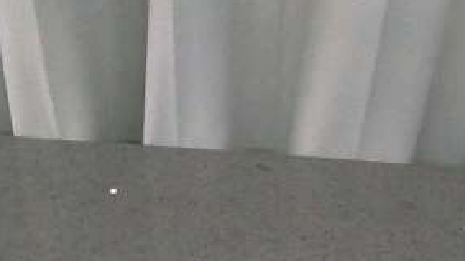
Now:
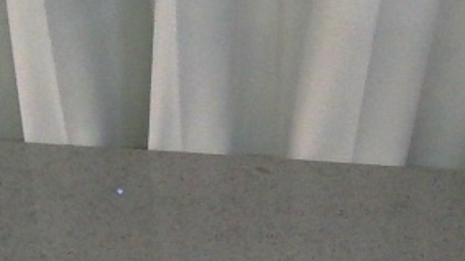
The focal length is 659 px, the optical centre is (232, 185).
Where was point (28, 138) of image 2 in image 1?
[17, 132]
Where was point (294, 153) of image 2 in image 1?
[296, 149]
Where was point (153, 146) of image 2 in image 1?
[148, 141]
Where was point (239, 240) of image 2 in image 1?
[237, 245]
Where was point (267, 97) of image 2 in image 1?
[267, 91]
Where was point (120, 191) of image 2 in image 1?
[113, 190]
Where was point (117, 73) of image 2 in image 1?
[110, 64]
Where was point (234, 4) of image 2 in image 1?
out of view
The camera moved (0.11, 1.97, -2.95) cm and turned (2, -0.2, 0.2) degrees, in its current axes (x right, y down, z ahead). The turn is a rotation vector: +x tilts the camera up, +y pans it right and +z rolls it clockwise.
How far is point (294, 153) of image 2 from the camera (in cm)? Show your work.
Same point in image 1: (296, 149)
Lens distortion: small
Without the rotation = (296, 149) rotated by (-2, 0.2, -0.2) degrees = (298, 172)
Shift in y = 172 − 153 = 19 px
Pixels from centre = 172 − 185 = -13 px
Depth = (focal length × move down − pixels from centre × move ahead) ÷ shift = (659 × 1.97 − (-13) × (-2.95)) ÷ 19 = (1298.23 − 38.35) ÷ 19 = 1259.88 ÷ 19 = 66.3 cm
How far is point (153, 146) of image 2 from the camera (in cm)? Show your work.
Same point in image 1: (148, 141)
Lens distortion: small
Without the rotation = (148, 141) rotated by (-2, 0.2, -0.2) degrees = (150, 164)
Shift in y = 164 − 146 = 18 px
Pixels from centre = 164 − 185 = -21 px
Depth = (focal length × move down − pixels from centre × move ahead) ÷ shift = (659 × 1.97 − (-21) × (-2.95)) ÷ 18 = (1298.23 − 61.95) ÷ 18 = 1236.28 ÷ 18 = 68.7 cm
